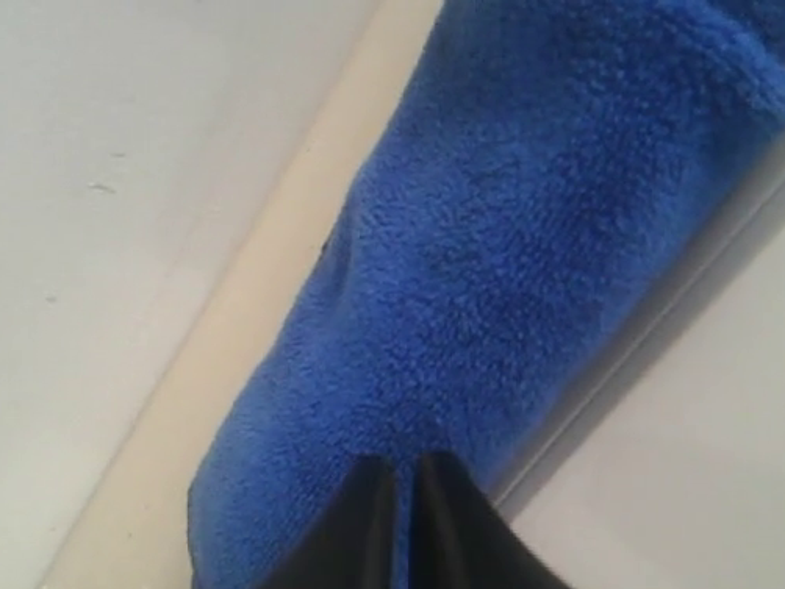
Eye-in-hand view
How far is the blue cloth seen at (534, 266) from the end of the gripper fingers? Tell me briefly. Roughly 4.7 centimetres.
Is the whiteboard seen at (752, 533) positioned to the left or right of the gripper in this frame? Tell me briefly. Right, no doubt.
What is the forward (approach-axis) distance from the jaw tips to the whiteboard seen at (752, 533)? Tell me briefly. About 0.9 centimetres.
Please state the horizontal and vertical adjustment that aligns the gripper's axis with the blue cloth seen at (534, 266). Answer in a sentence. Move the gripper 1.8 centimetres right and 4.1 centimetres up.
